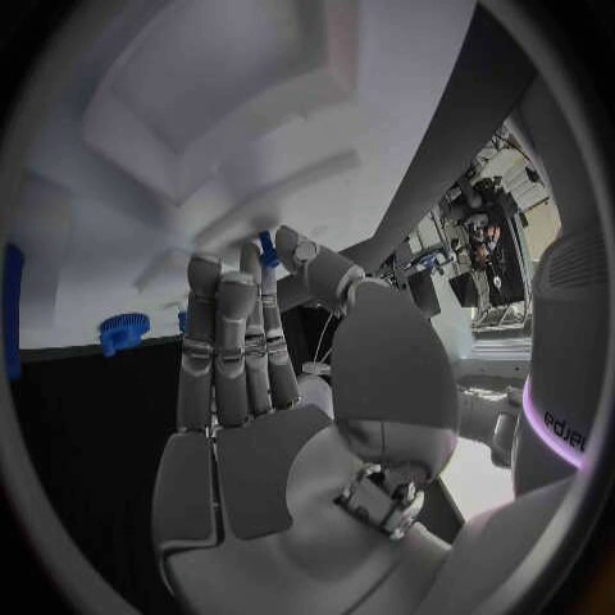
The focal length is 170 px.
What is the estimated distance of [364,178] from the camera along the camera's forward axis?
4.21 inches

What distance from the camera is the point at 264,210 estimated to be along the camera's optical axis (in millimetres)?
96

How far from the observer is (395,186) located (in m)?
0.128

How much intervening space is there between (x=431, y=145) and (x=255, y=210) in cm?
13.6

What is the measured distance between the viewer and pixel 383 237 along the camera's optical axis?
0.271m

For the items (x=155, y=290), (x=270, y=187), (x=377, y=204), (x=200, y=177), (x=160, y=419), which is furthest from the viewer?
(x=160, y=419)

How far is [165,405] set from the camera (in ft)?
1.515

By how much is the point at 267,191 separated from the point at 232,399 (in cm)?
9.1

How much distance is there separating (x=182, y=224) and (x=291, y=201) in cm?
6.5

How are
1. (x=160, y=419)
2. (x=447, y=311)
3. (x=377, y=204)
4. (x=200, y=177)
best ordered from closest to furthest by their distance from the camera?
1. (x=200, y=177)
2. (x=377, y=204)
3. (x=160, y=419)
4. (x=447, y=311)

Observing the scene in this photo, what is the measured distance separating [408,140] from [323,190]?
0.210 ft

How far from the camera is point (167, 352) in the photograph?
1.738ft

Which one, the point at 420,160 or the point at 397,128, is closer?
the point at 397,128

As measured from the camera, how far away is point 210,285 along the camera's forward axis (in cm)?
8.4

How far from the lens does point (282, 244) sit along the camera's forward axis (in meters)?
0.103

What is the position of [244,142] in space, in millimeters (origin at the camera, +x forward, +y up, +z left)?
(55, 53, 24)

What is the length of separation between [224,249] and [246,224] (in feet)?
0.087

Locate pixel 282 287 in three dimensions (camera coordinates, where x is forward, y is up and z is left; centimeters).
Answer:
(32.9, 2.8, 4.1)

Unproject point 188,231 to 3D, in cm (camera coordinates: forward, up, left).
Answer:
(8.5, 3.5, 6.8)

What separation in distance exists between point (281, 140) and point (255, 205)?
35 millimetres

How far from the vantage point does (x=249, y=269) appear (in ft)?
0.353

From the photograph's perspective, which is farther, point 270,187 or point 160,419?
point 160,419

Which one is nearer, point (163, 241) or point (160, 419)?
point (163, 241)
